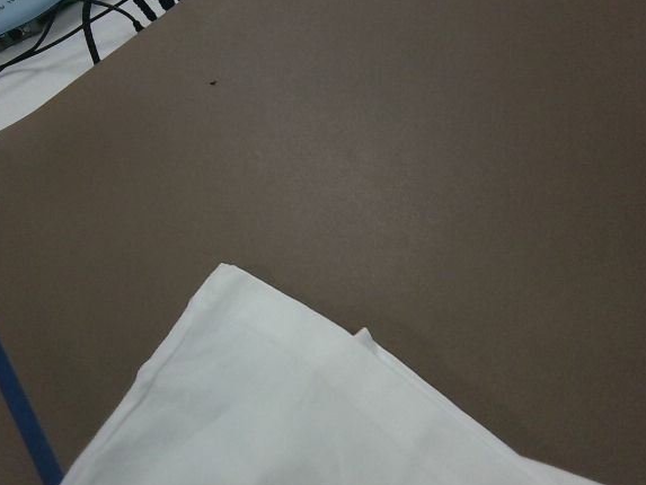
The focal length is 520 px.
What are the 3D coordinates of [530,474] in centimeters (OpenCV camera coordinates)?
(7.9, 8.9, 20.0)

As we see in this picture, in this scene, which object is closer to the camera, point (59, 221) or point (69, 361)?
point (69, 361)

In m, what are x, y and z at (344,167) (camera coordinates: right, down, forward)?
(0.011, -0.040, 0.280)

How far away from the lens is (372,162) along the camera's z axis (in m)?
0.278

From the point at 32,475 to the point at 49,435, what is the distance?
1.8 cm

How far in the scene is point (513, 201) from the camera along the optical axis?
25.3 cm

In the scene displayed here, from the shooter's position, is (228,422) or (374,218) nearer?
(228,422)

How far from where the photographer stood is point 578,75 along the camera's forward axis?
0.275 m

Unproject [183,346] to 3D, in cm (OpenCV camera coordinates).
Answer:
(-6.8, 5.1, 25.2)

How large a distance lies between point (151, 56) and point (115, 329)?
0.611ft

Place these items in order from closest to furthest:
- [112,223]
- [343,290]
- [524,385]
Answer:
[524,385]
[343,290]
[112,223]

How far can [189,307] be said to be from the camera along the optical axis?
260 millimetres

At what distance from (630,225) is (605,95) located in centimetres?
7.3

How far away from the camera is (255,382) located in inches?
9.37

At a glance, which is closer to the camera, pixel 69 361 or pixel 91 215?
pixel 69 361

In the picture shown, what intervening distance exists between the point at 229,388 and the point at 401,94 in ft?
0.596

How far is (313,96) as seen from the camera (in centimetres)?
30.4

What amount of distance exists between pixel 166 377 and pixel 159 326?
0.027 m

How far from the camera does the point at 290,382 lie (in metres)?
0.235

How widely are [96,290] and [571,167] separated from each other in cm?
25.0

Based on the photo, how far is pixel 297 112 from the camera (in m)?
0.302

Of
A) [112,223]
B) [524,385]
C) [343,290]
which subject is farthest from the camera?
[112,223]

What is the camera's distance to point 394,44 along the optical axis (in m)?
0.309
